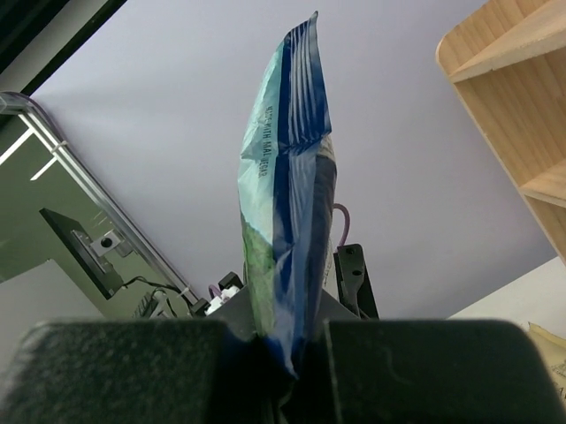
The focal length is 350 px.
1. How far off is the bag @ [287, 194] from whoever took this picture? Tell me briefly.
It's roughly 75 millimetres from the lens.
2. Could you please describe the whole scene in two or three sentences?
A dark gripper at the bottom of the view is holding up a crinkled, shiny packet in blue, pale teal and green. Behind it is a plain pale surface, with a light wooden shelf-like piece at the upper right and a yellowish item partly visible at the lower right. On the left, the view is tilted and shows a metal frame, a monitor and some cables.
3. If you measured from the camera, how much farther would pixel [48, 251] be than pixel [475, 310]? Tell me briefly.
Something like 1821 millimetres.
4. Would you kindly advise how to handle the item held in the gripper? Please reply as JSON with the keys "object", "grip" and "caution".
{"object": "crinkled blue and green packet", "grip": "hold it gently but securely between the two fingers", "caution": "avoid squeezing hard or pulling sharply, as the thin wrapper could tear"}
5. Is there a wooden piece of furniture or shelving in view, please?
Yes, there is a light wooden shelf-like piece at the upper right.
